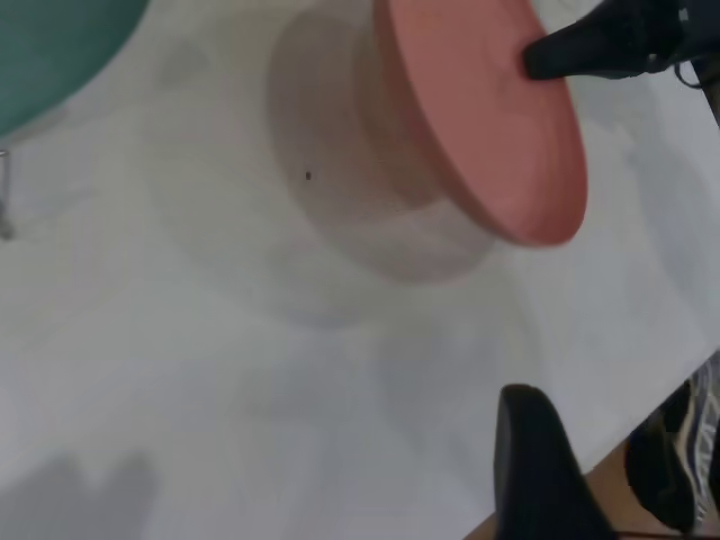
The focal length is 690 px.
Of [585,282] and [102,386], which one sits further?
[585,282]

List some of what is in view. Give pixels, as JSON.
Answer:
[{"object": "plate", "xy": [484, 123]}]

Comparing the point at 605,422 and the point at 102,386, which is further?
the point at 605,422

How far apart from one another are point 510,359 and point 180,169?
17.7 cm

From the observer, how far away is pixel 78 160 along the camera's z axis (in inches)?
9.58

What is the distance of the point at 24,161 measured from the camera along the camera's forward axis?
0.23 meters

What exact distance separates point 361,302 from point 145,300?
3.57 inches

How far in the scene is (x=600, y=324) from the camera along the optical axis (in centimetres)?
38.6

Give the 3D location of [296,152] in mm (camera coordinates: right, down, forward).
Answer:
(-31, -54, 294)

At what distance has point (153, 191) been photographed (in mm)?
253

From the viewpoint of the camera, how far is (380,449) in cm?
29.0

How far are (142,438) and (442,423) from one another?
133 millimetres

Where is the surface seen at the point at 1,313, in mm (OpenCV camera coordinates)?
(-115, 11, 219)

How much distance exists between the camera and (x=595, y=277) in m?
0.40

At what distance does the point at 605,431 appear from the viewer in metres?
0.37

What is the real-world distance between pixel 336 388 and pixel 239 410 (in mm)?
45

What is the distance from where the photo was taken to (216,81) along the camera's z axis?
279 mm
